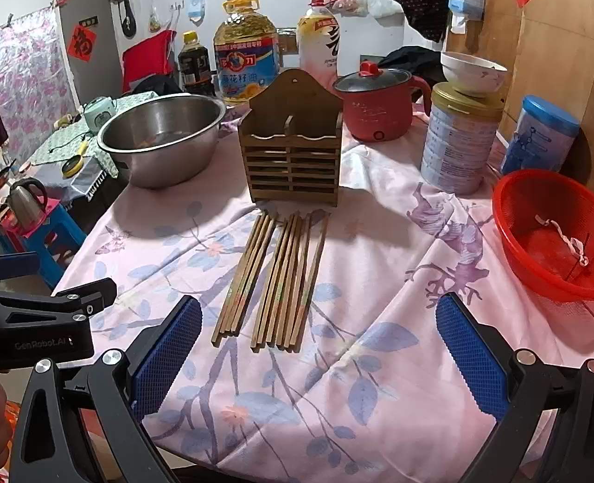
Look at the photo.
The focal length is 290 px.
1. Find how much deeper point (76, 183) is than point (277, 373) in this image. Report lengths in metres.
0.912 metres
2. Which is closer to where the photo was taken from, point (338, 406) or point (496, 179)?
Point (338, 406)
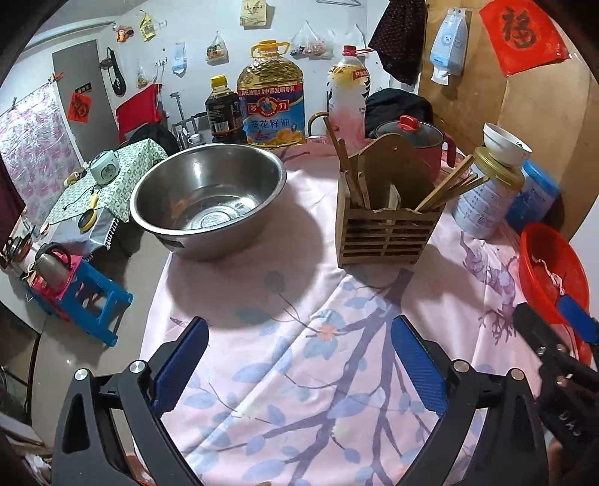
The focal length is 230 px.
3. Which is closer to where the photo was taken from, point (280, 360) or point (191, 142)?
Point (280, 360)
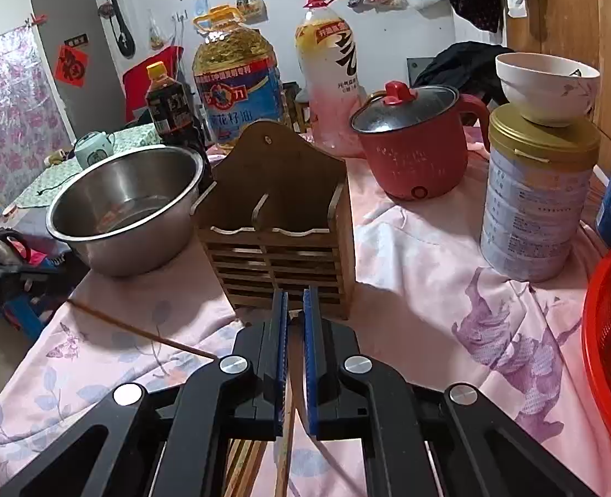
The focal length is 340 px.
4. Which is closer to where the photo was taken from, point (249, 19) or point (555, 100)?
Point (555, 100)
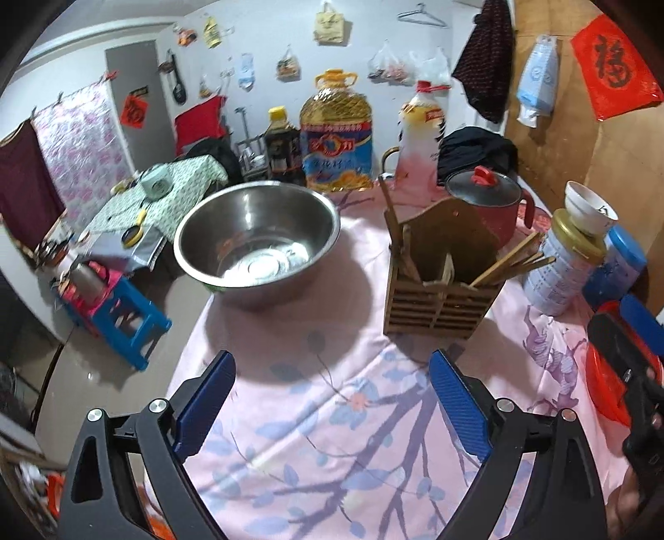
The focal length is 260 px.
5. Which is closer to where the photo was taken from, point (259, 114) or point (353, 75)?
Point (353, 75)
